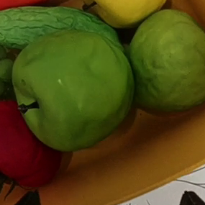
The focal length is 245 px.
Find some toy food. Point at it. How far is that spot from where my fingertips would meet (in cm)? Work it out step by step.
Where the fingertips would meet: at (110, 204), depth: about 9.4 cm
Toy food: at (72, 87), depth: about 12.2 cm
Forward = object depth - fingertip depth = 12.2 - 9.4 = 2.8 cm
Right of the fingertips: about -1.9 cm
Down from the fingertips: about -4.8 cm
Total distance = sqrt(forward^2 + right^2 + down^2) = sqrt(2.8^2 + (-1.9)^2 + (-4.8)^2) = 5.9 cm
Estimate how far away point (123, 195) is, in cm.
9.1
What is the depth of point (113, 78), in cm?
13.1
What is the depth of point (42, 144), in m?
0.165
